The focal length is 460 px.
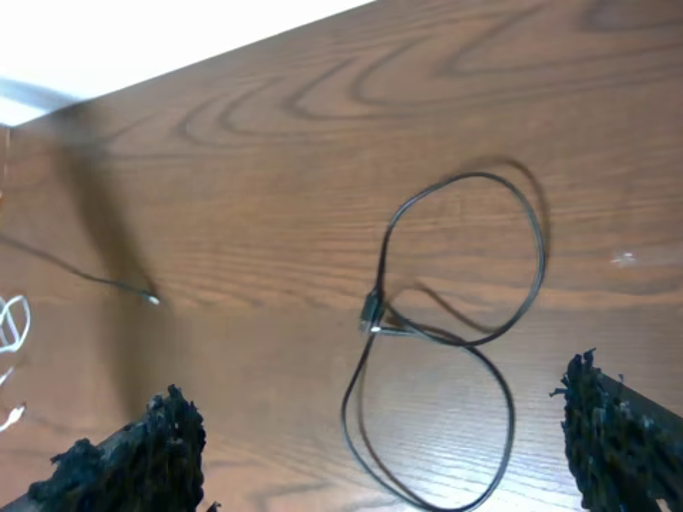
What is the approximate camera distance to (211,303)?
1.962 ft

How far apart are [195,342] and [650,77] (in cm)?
56.5

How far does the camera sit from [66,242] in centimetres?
79.4

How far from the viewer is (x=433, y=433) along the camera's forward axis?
427 millimetres

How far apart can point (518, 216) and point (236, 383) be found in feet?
1.221

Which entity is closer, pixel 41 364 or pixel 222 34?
pixel 222 34

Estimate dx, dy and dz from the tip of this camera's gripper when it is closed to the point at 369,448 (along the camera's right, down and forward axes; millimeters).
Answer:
(24, 158, 364)

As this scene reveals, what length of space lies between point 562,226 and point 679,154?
4.03 inches

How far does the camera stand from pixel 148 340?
65.3cm

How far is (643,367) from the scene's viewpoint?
346mm

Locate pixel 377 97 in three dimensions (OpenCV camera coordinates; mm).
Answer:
(40, -174, 504)

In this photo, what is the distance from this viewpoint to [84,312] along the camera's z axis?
2.436 feet

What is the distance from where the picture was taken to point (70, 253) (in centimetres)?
78.2

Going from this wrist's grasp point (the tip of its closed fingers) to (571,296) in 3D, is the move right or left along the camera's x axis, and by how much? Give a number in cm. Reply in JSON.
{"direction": "right", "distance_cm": 18.9}

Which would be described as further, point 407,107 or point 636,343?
point 407,107

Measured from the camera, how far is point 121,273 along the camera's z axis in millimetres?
704

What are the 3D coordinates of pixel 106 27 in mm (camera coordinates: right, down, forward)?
(-302, -294, 603)

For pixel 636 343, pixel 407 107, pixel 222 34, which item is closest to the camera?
pixel 636 343

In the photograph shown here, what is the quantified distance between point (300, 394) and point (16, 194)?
0.752 meters

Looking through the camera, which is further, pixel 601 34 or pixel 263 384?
pixel 263 384

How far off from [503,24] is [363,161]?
192mm

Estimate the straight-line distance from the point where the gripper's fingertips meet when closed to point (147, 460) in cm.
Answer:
4.0

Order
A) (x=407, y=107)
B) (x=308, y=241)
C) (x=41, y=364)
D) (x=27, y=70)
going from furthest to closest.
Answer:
(x=41, y=364)
(x=27, y=70)
(x=308, y=241)
(x=407, y=107)

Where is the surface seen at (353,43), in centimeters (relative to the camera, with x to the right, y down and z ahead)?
(1.5, -24.6, 53.0)

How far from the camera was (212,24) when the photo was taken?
23.04 inches

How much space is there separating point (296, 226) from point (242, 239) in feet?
0.275

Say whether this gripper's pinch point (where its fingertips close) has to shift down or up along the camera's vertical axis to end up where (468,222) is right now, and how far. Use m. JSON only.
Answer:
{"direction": "up", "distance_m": 0.066}
